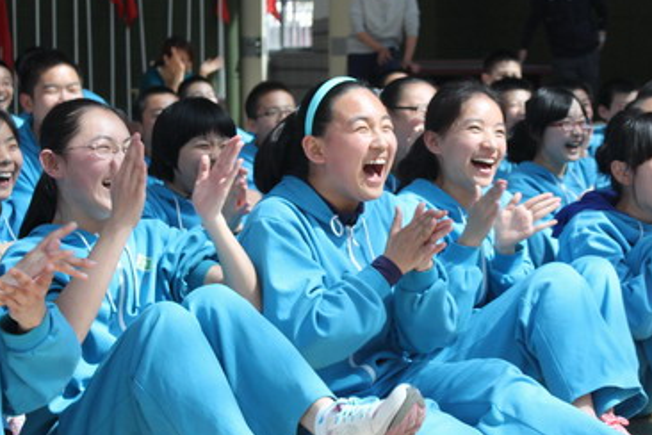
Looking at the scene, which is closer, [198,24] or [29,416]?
[29,416]

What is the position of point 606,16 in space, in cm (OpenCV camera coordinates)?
(216, -154, 1146)

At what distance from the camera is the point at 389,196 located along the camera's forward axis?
11.5ft

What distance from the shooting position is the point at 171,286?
3256 millimetres

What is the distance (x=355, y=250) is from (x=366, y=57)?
7.97 meters

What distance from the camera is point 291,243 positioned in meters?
3.12

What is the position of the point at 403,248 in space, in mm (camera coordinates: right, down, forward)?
(153, 62, 2980)

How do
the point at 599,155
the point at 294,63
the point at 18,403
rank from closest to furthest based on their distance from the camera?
the point at 18,403, the point at 599,155, the point at 294,63

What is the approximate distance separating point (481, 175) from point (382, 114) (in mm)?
569

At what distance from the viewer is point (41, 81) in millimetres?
5237

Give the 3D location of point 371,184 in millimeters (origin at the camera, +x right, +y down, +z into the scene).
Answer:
(98, -71, 3242)

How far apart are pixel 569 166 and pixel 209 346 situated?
8.04 feet

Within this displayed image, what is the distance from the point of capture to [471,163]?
12.3 ft

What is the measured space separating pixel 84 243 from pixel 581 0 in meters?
8.69

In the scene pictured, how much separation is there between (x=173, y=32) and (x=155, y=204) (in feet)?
25.5

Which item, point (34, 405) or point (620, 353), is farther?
point (620, 353)

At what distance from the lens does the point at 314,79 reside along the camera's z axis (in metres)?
12.9

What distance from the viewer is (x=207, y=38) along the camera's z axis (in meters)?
11.9

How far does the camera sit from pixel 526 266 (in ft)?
12.2

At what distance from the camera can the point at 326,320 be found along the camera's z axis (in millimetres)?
2973

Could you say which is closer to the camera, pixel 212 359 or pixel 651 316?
pixel 212 359

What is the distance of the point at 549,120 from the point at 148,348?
231 centimetres

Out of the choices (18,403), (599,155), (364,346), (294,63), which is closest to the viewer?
(18,403)
